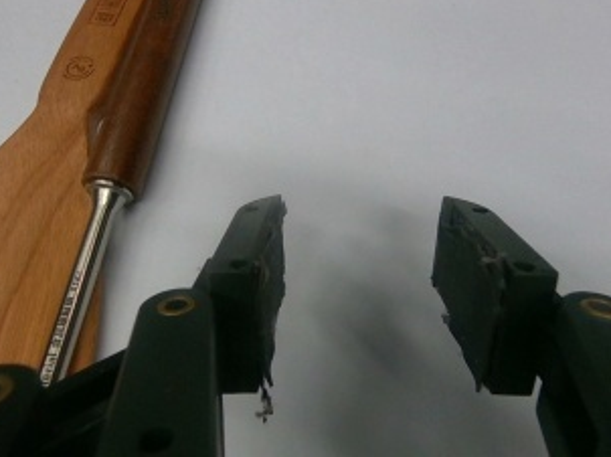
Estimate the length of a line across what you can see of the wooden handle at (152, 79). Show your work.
Real size ≈ 1.7 cm
Edge pixels: (121, 71), (173, 86)
Size in pixels = sqrt((173 - 121)^2 + (86 - 71)^2) = 54 px
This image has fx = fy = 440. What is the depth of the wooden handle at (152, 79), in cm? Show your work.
Distance = focal length * real size / size in pixels = 440 * 1.7 / 54 = 13.9 cm
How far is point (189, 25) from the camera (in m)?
0.169
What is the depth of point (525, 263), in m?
0.072
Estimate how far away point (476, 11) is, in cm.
18.0
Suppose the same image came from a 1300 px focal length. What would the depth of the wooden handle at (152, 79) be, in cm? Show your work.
Distance = focal length * real size / size in pixels = 1300 * 1.7 / 54 = 40.9 cm
